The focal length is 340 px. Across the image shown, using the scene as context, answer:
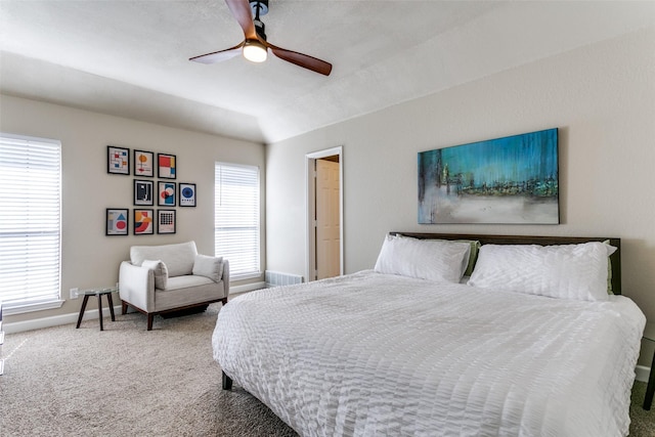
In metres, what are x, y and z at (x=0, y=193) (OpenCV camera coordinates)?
(-3.41, -0.26, 3.51)

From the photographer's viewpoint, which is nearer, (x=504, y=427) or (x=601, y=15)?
(x=504, y=427)

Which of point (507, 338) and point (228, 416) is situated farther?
point (228, 416)

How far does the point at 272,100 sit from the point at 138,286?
111 inches

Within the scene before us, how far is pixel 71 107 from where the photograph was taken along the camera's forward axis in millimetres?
3906

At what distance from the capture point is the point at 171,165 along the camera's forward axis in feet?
15.4

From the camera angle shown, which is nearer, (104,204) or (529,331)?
(529,331)

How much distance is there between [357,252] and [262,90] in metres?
2.37

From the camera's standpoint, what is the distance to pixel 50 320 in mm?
3756

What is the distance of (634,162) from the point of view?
8.04 feet

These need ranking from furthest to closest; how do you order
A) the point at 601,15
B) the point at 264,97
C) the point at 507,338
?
the point at 264,97 > the point at 601,15 > the point at 507,338

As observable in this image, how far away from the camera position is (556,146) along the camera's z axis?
2762 mm

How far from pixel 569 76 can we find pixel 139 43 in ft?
12.1

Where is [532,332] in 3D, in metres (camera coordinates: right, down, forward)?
(0.96, 0.53, 1.57)

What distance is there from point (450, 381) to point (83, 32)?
3706 mm

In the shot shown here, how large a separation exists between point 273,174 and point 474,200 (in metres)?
3.34

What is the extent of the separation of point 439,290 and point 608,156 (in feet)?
5.38

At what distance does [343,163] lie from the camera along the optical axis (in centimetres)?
447

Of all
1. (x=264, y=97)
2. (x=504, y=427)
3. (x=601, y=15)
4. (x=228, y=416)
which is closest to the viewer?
(x=504, y=427)

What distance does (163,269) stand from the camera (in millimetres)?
3713

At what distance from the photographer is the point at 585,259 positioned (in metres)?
2.31

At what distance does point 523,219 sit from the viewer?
295 centimetres

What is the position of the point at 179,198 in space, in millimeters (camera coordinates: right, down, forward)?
(-2104, -291, 4789)
